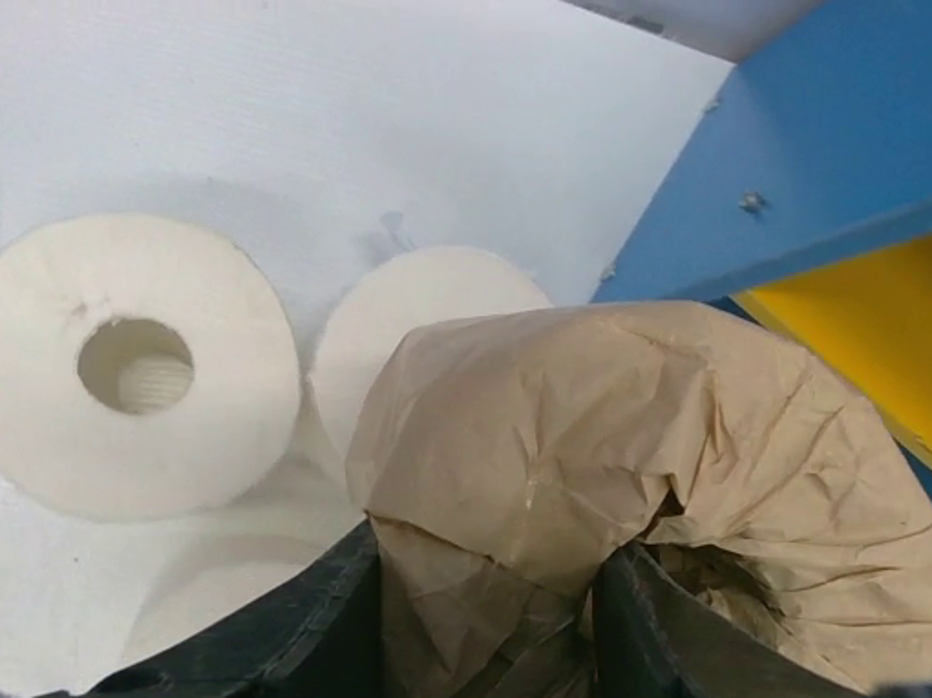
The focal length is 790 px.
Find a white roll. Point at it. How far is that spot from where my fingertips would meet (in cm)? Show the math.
Where the fingertips would meet: at (500, 533), depth ≈ 14.9 cm
White roll: at (125, 342), depth ≈ 27.5 cm
Forward = object depth - fingertip depth = 27.5 - 14.9 = 12.6 cm
Right of the fingertips ≈ -13.5 cm
Down from the fingertips ≈ -5.2 cm
Straight-line distance = √(forward² + right² + down²) = √(12.6² + (-13.5)² + (-5.2)²) = 19.2 cm
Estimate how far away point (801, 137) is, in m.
0.325
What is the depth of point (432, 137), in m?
0.413
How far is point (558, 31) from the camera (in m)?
0.439
